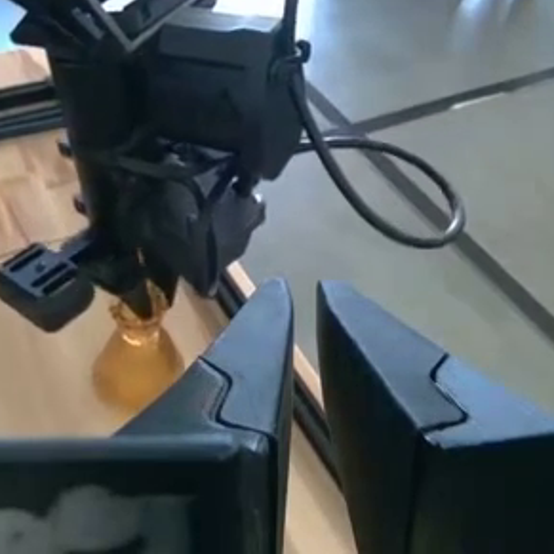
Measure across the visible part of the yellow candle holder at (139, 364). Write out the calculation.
Real span ≈ 6.0 cm
Opposite edges: (96, 360), (172, 340)
Span in the image = sqrt((172 - 96)^2 + (360 - 340)^2) = 79 px
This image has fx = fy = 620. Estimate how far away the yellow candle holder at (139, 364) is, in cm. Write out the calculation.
Distance = focal length * real span / span in the image = 620 * 6.0 / 79 = 47.1 cm
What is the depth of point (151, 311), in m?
0.425
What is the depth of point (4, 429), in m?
0.441
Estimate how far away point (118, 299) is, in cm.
41.6
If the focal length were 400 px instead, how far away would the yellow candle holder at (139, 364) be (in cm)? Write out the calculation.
Distance = focal length * real span / span in the image = 400 * 6.0 / 79 = 30.4 cm
